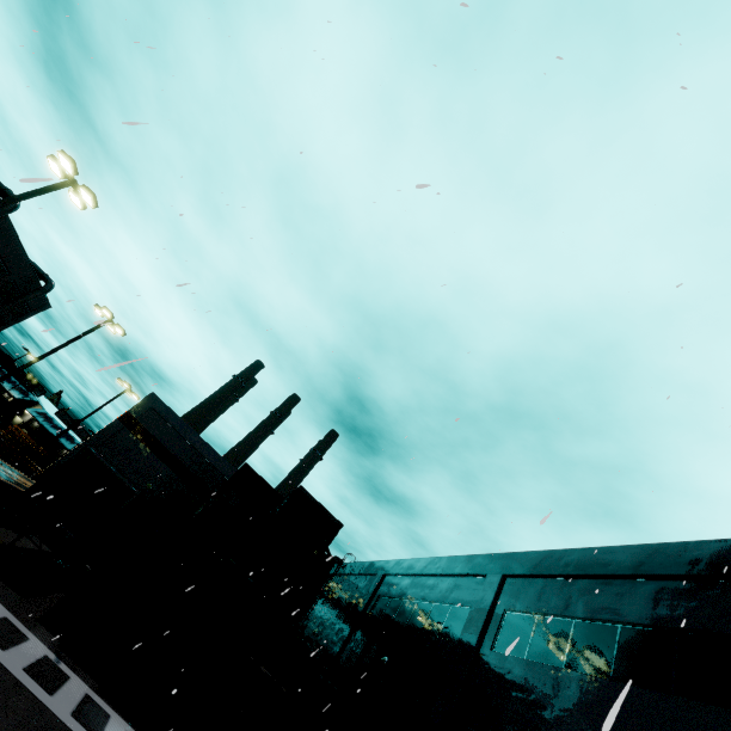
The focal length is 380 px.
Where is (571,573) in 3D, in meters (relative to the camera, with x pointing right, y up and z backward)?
(6.80, -6.91, -12.60)

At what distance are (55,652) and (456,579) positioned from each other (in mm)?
14829

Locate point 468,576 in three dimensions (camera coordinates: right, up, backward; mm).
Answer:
(4641, -9543, -17227)

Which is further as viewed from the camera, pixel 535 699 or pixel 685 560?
pixel 535 699

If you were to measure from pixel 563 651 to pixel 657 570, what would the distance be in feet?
12.0

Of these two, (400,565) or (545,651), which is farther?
(400,565)

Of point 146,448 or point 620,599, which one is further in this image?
point 146,448

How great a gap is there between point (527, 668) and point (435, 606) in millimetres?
6827

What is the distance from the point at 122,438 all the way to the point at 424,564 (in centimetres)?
2598

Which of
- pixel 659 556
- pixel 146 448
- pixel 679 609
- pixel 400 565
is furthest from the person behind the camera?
pixel 146 448

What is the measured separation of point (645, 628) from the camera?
9.86 m

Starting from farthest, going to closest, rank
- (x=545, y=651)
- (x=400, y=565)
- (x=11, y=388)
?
1. (x=11, y=388)
2. (x=400, y=565)
3. (x=545, y=651)

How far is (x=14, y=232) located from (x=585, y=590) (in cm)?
5897

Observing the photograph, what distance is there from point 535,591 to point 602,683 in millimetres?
3922

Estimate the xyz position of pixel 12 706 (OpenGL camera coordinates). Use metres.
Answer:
(-6.36, -6.15, -6.94)

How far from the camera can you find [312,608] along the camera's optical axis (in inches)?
1164

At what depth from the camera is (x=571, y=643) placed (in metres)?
11.2

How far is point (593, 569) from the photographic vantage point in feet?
39.6

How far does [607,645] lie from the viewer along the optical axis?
34.0 ft

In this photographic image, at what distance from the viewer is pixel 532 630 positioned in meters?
12.6

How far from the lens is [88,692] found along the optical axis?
9883 millimetres

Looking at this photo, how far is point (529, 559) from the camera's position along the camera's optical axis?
14656 mm

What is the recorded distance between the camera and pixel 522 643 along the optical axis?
1257 centimetres
